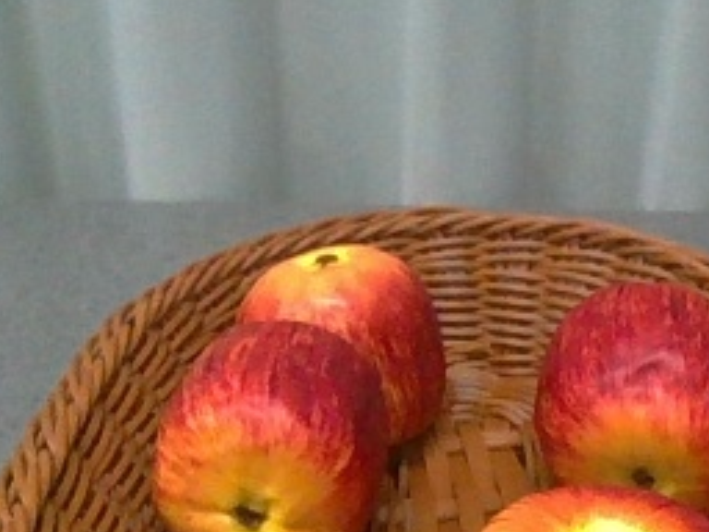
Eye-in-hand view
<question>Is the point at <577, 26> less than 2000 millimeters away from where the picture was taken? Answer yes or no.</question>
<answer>Yes.</answer>
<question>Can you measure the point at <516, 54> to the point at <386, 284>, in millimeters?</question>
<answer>320 millimeters.</answer>
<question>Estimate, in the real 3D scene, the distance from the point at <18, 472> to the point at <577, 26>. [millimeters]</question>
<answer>455 millimeters.</answer>
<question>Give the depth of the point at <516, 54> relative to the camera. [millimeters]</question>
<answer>644 millimeters.</answer>
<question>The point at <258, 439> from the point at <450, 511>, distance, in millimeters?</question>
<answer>94 millimeters.</answer>
